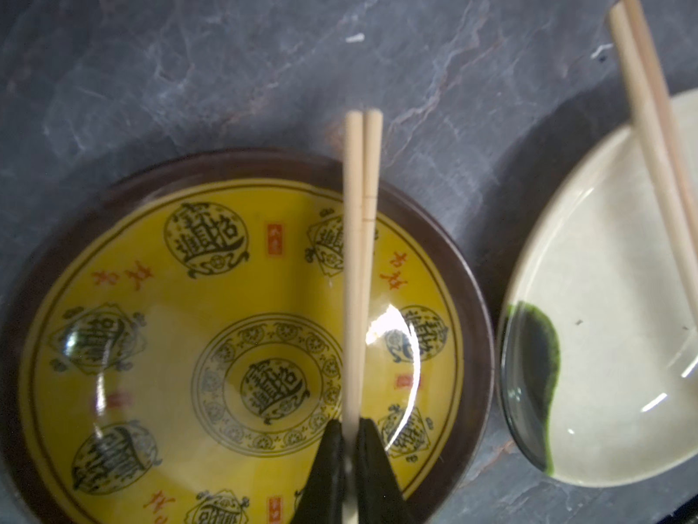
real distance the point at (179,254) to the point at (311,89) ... 0.060 m
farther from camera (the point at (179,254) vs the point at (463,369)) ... the point at (463,369)
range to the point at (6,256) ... 0.085 m
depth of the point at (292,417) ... 0.108 m
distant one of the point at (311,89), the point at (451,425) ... the point at (451,425)
